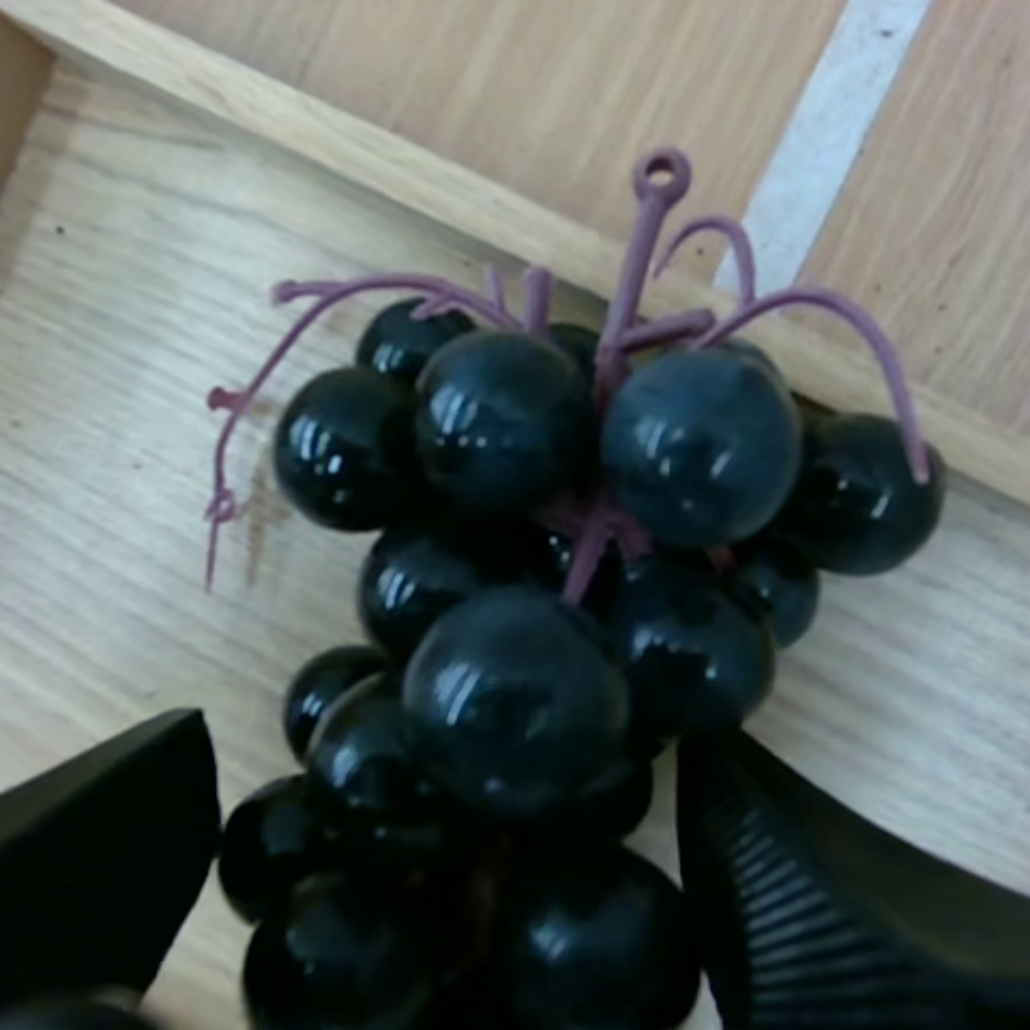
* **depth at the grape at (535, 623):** 0.08 meters
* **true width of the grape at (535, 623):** 0.02 meters
